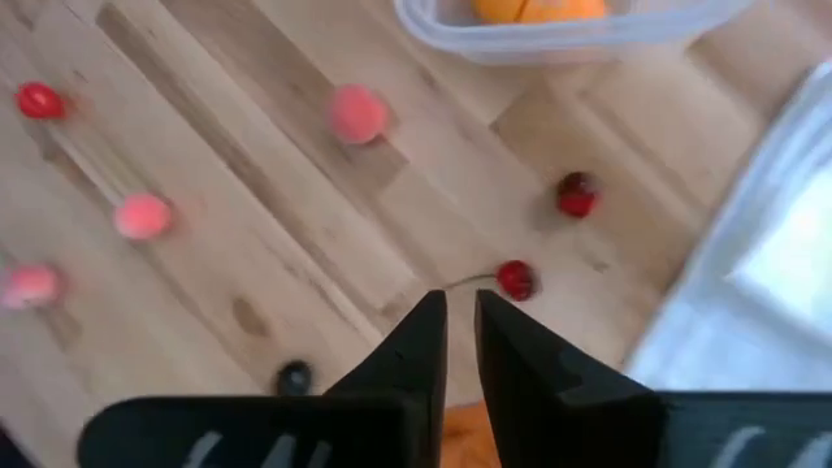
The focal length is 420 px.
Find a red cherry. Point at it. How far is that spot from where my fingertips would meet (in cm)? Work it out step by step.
Where the fingertips would meet: pixel (465, 307), depth ≈ 10.9 cm
Red cherry: pixel (39, 99), depth ≈ 28.3 cm
Ahead = object depth − fingertip depth = 28.3 − 10.9 = 17.4 cm
Right of the fingertips ≈ -27.1 cm
Down from the fingertips ≈ -11.0 cm
Distance = √(ahead² + right² + down²) = √(17.4² + (-27.1)² + (-11.0)²) = 34.0 cm
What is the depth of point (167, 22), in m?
0.27
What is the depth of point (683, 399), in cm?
3.5
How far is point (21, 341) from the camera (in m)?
0.34
